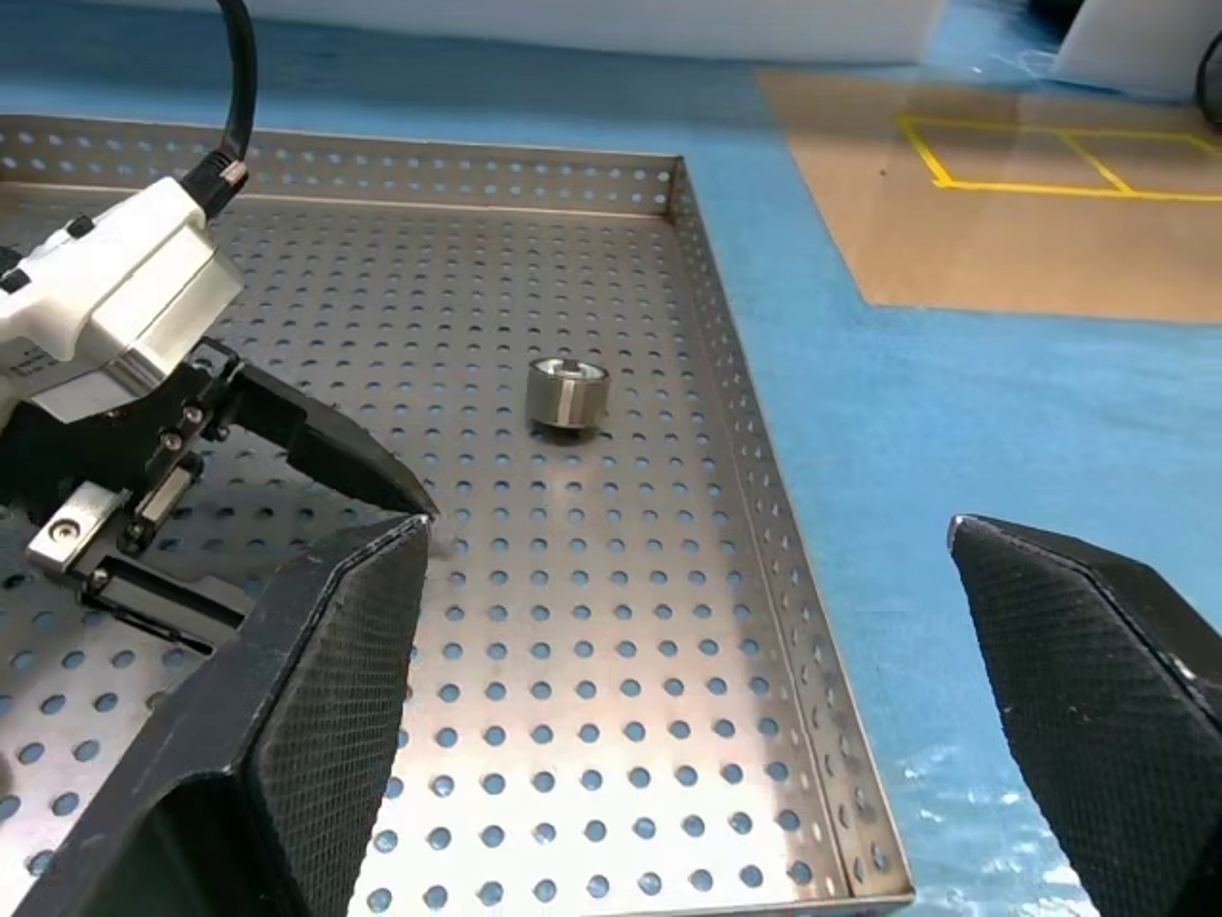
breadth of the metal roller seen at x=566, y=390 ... 0.034m
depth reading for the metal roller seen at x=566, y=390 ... 0.317m
